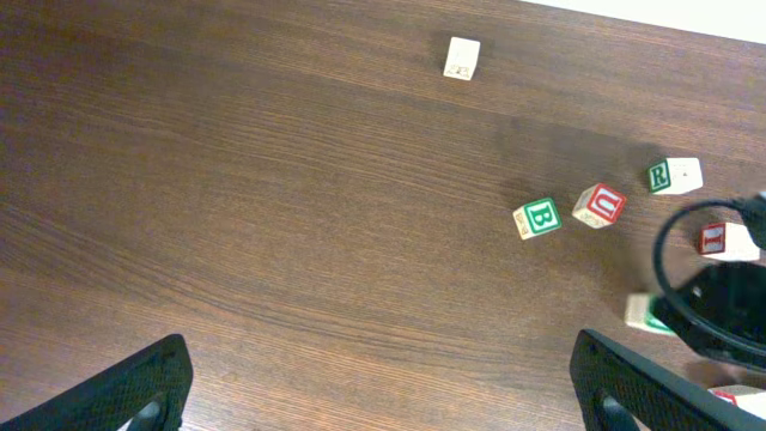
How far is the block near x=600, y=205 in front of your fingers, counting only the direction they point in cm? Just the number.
26.7
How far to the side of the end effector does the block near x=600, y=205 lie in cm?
right: 20.8
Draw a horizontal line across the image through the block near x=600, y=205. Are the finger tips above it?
no
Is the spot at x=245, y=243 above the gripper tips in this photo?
yes
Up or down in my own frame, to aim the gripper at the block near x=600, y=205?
down
